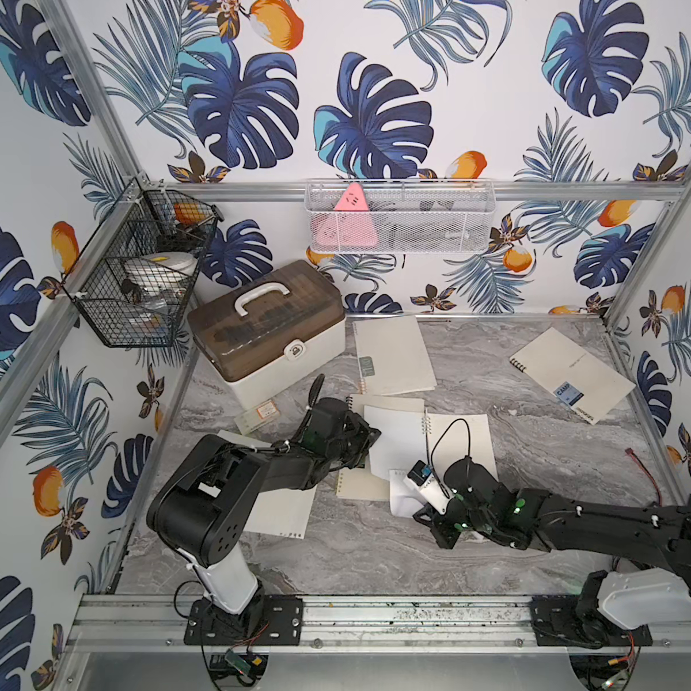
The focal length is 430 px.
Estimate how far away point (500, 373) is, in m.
1.12
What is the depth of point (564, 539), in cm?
57.3
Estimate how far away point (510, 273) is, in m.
1.16
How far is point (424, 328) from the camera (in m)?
1.22
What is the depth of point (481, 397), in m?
1.07
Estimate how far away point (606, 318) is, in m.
1.26
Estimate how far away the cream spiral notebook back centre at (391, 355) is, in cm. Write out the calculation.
Opposite edges: (355, 357), (427, 353)
Real size ≈ 19.1 cm
Apparent size = √((427 − 355)² + (357 − 353)²) = 72 px
Depth = focal length × real size ÷ apparent size = 430 × 19.1 ÷ 72 = 114.1 cm
